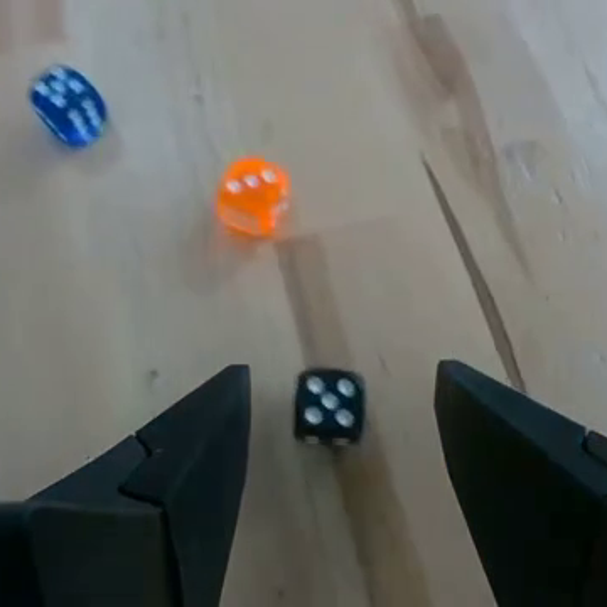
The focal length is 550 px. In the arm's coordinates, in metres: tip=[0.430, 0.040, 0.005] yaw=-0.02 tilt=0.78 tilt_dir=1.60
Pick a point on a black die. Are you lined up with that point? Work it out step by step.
Black die: at (327, 407)
Going straight down, the gripper lands at: (353, 396)
Offset right in the image ≈ -0.005 m
Offset up in the image ≈ -0.002 m
Image right, in the arm's axes = (cos(yaw), sin(yaw)) = (cos(-0.02), sin(-0.02)) = (1.000, -0.020)
Image up, in the arm's axes = (-sin(yaw), cos(yaw)) = (0.020, 1.000)
Move = offset right × image right + offset up × image up = -0.005 × (1.000, -0.020) + (-0.002) × (0.020, 1.000) = (-0.005, -0.002) m
Goal = tip + move = (0.430, 0.040) + (-0.005, -0.002) = (0.425, 0.038) m
Distance to move = √((-0.005)² + (-0.002)²) = 0.005 m
Lined up (within 0.02 m)? 0.005 < 0.02, so yes
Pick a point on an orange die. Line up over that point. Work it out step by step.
Orange die: at (252, 196)
Going straight down, the gripper lands at: (353, 396)
Offset right in the image ≈ -0.022 m
Offset up in the image ≈ 0.047 m
Image right, in the arm's axes = (cos(yaw), sin(yaw)) = (cos(-0.02), sin(-0.02)) = (1.000, -0.020)
Image up, in the arm's axes = (-sin(yaw), cos(yaw)) = (0.020, 1.000)
Move = offset right × image right + offset up × image up = -0.022 × (1.000, -0.020) + 0.047 × (0.020, 1.000) = (-0.021, 0.047) m
Goal = tip + move = (0.430, 0.040) + (-0.021, 0.047) = (0.409, 0.087) m
Distance to move = √((-0.021)² + 0.047²) = 0.051 m
Lined up before the move (within 0.02 m)? 0.051 ≥ 0.02, so no
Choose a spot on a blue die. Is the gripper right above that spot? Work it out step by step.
Blue die: at (68, 103)
Going straight down, the gripper lands at: (353, 396)
Offset right in the image ≈ -0.068 m
Offset up in the image ≈ 0.074 m
Image right, in the arm's axes = (cos(yaw), sin(yaw)) = (cos(-0.02), sin(-0.02)) = (1.000, -0.020)
Image up, in the arm's axes = (-sin(yaw), cos(yaw)) = (0.020, 1.000)
Move = offset right × image right + offset up × image up = -0.068 × (1.000, -0.020) + 0.074 × (0.020, 1.000) = (-0.067, 0.075) m
Goal = tip + move = (0.430, 0.040) + (-0.067, 0.075) = (0.363, 0.115) m
Distance to move = √((-0.067)² + 0.075²) = 0.101 m
Lined up (within 0.02 m)? 0.101 ≥ 0.02, so no
